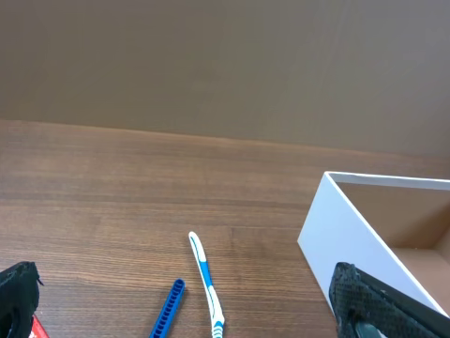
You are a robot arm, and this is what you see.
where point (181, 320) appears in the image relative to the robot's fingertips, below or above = below
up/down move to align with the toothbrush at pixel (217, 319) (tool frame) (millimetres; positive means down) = 158
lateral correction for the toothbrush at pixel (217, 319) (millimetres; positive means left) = -28
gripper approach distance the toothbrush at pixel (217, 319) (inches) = 4.2
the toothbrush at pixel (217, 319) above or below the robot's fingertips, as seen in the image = below
